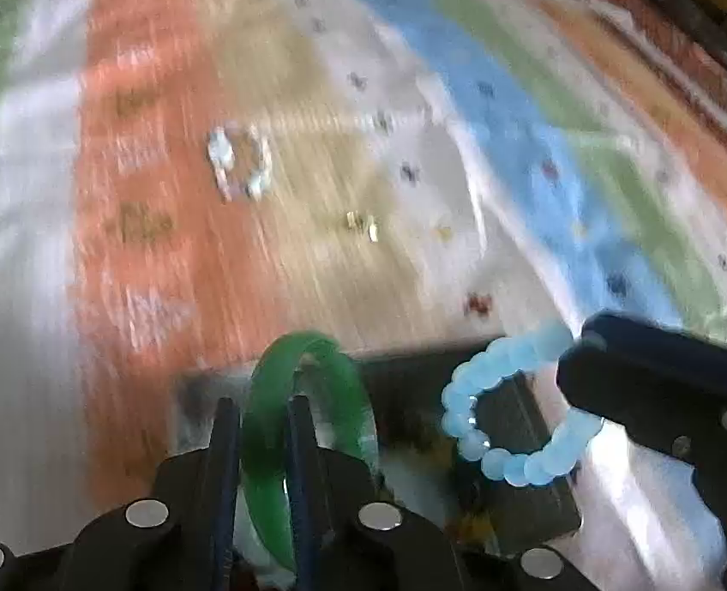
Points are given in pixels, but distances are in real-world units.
est. distance the point at x=707, y=296 to the point at x=183, y=483 = 0.466m
est. distance the point at x=276, y=527 to the point at x=381, y=273 = 0.219m
est. distance the point at x=218, y=218 to the point at x=164, y=486 = 0.244m
the point at x=183, y=483 depth value = 0.087m
